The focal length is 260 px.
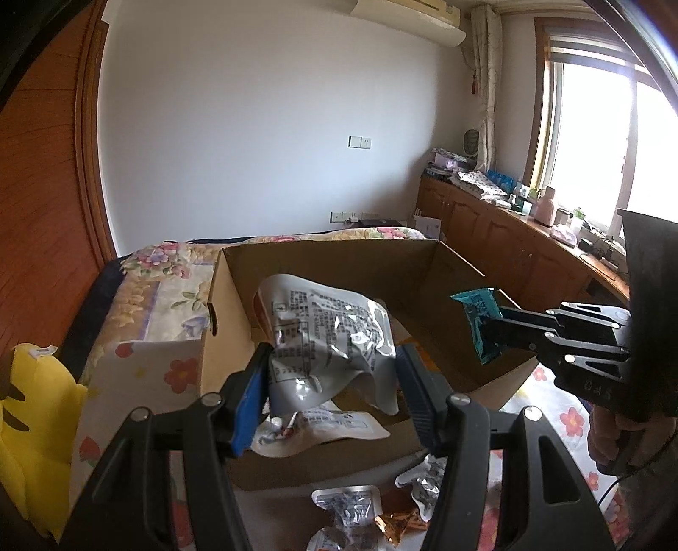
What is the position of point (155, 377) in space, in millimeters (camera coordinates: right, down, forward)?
(-229, 121, 255)

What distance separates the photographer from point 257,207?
5.914 feet

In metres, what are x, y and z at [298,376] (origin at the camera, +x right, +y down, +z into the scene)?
(-0.015, 0.037, 0.096)

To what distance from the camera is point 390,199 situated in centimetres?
208.1

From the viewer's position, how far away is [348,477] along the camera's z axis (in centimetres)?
19.4

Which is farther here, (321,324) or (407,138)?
(407,138)

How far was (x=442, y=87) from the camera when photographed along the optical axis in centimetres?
158.7

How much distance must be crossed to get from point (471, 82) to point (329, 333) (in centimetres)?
262.4

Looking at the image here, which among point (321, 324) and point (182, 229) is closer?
point (321, 324)

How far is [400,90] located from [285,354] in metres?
2.14

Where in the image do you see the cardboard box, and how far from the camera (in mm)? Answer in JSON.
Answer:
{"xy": [237, 271], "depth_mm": 307}

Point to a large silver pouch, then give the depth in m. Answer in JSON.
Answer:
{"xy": [331, 331], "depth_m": 0.108}

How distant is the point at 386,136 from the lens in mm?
1757

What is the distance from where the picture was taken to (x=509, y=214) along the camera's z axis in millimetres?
1264

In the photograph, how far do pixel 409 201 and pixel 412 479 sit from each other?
2226 millimetres

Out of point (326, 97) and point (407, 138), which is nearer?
point (326, 97)

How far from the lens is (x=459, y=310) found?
0.33 metres

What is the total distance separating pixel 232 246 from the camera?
291 millimetres

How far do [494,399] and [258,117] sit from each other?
6.105ft

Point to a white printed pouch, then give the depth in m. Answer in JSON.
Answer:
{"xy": [335, 428], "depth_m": 0.116}
